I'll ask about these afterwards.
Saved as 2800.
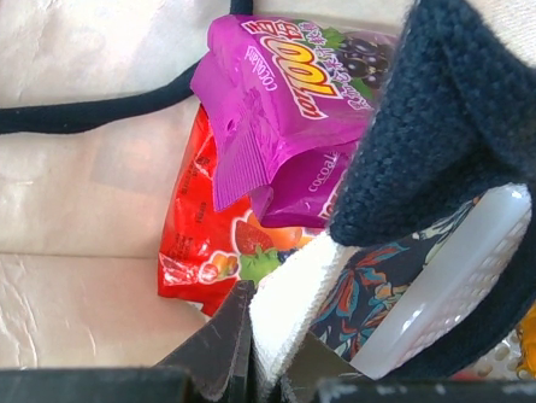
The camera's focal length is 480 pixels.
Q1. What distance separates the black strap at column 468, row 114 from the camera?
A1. Approximately 0.058 meters.

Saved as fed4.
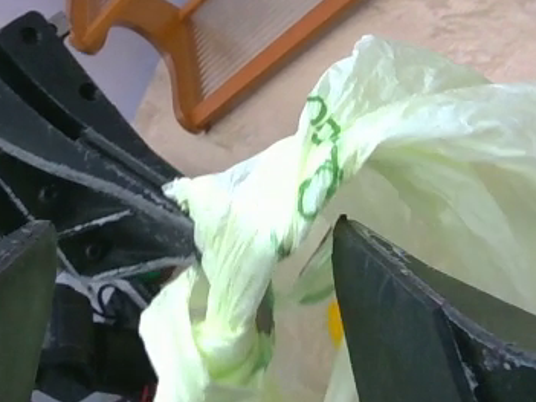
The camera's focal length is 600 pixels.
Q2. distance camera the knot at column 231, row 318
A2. Approximately 0.168 meters.

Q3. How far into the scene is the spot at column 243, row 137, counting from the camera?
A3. Approximately 0.599 meters.

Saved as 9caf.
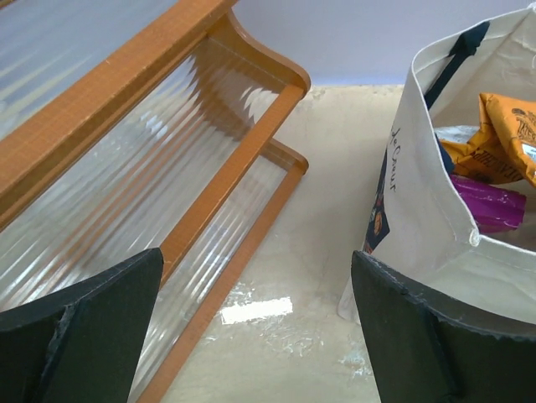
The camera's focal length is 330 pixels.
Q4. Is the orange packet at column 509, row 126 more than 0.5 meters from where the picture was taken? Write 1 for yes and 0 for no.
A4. 0

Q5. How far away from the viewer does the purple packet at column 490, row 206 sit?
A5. Approximately 0.347 meters.

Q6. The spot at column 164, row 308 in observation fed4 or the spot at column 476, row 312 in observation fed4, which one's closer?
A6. The spot at column 476, row 312 in observation fed4.

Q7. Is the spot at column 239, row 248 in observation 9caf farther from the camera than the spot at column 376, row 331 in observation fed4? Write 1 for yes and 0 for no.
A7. 1

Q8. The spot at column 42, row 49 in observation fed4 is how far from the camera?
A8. Approximately 0.222 meters.

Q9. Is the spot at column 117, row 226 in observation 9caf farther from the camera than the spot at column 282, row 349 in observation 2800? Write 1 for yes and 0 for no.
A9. 1

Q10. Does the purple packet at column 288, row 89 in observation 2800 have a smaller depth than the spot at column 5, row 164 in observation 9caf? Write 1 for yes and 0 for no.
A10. 0

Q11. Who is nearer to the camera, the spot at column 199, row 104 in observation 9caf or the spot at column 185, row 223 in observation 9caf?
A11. The spot at column 185, row 223 in observation 9caf.

